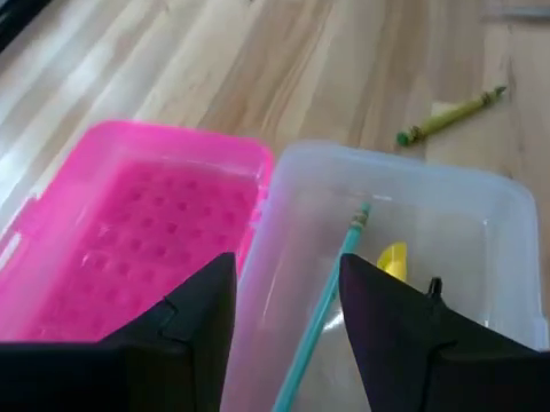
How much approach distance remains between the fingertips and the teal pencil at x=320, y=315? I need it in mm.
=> ~76mm.
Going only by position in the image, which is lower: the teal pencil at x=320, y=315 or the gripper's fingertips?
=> The teal pencil at x=320, y=315.
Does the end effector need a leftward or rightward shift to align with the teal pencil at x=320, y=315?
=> Right.
